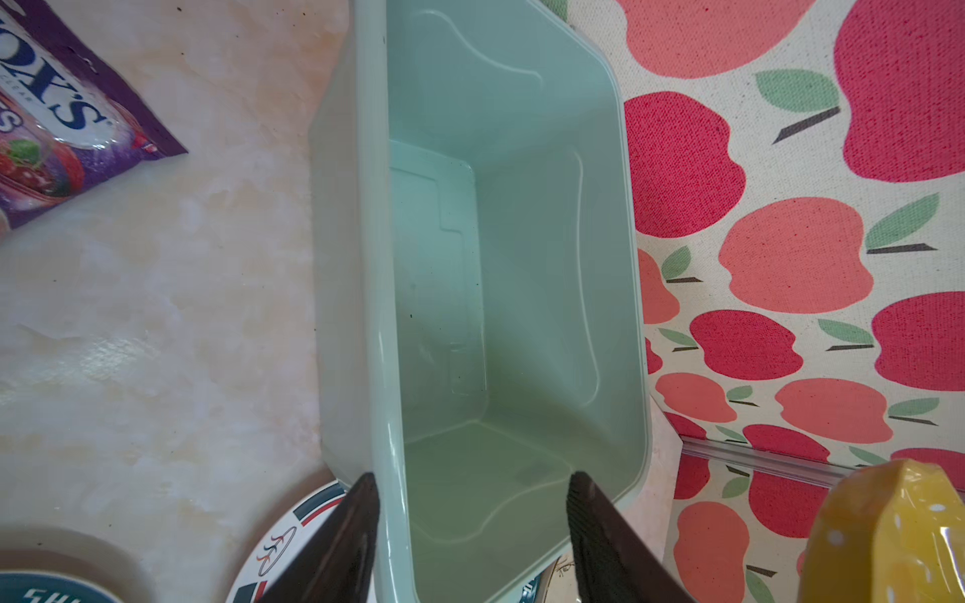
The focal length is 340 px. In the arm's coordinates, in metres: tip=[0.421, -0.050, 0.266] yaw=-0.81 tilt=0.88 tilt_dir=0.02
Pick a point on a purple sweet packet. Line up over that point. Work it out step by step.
Purple sweet packet: pixel (78, 126)
Going straight down, the gripper lands at: (374, 442)
Gap right in the picture ≈ -0.126 m
Gap up in the picture ≈ 0.164 m
Picture right, in the arm's axes = (cos(yaw), sin(yaw)) = (cos(-0.81), sin(-0.81)) = (0.689, -0.724)
Picture up, in the arm's axes = (-sin(yaw), cos(yaw)) = (0.724, 0.689)
Move = gap right × picture right + gap up × picture up = -0.126 × (0.689, -0.724) + 0.164 × (0.724, 0.689) = (0.032, 0.204) m
Target = tip + move = (0.421, -0.050) + (0.032, 0.204) = (0.453, 0.154) m
Length of the move = √(0.032² + 0.204²) = 0.206 m
Already lined up (within 0.02 m)? 0.206 ≥ 0.02, so no
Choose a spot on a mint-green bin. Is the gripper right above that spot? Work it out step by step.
Mint-green bin: pixel (480, 337)
Going straight down, the gripper lands at: (374, 442)
Gap right in the picture ≈ 0.223 m
Gap up in the picture ≈ 0.049 m
Picture right, in the arm's axes = (cos(yaw), sin(yaw)) = (cos(-0.81), sin(-0.81)) = (0.689, -0.724)
Picture up, in the arm's axes = (-sin(yaw), cos(yaw)) = (0.724, 0.689)
Move = gap right × picture right + gap up × picture up = 0.223 × (0.689, -0.724) + 0.049 × (0.724, 0.689) = (0.189, -0.128) m
Target = tip + move = (0.421, -0.050) + (0.189, -0.128) = (0.610, -0.178) m
Length of the move = √(0.189² + (-0.128)²) = 0.228 m
Lined up (within 0.02 m)? 0.228 ≥ 0.02, so no
